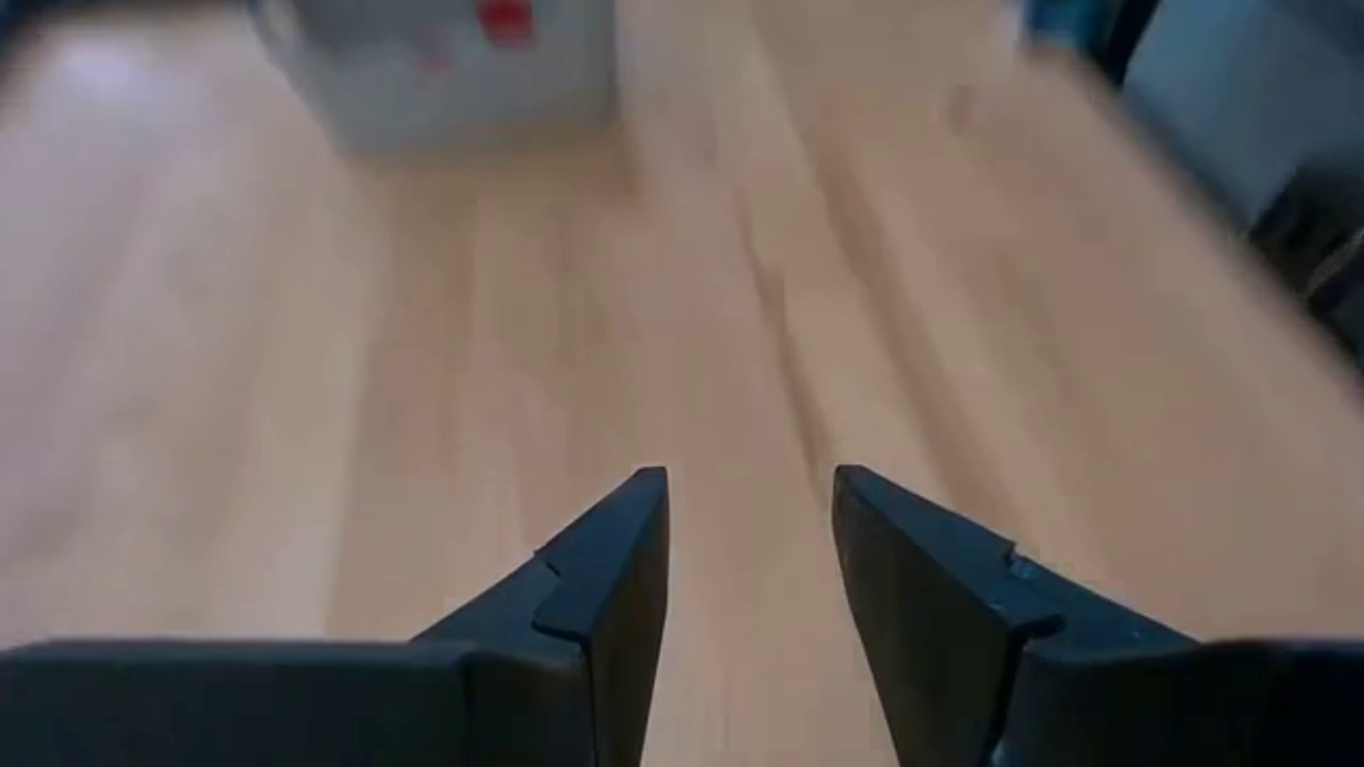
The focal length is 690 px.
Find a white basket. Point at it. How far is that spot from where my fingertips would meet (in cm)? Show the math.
Where the fingertips would meet: at (751, 512), depth ≈ 11.0 cm
White basket: at (410, 75), depth ≈ 37.1 cm
Ahead = object depth - fingertip depth = 37.1 - 11.0 = 26.1 cm
Right of the fingertips ≈ -16.0 cm
Down from the fingertips ≈ -19.0 cm
Straight-line distance = √(ahead² + right² + down²) = √(26.1² + (-16.0)² + (-19.0)²) = 36.0 cm
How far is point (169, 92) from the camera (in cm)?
43.0
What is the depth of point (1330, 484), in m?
0.25
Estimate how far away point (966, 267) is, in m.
0.31
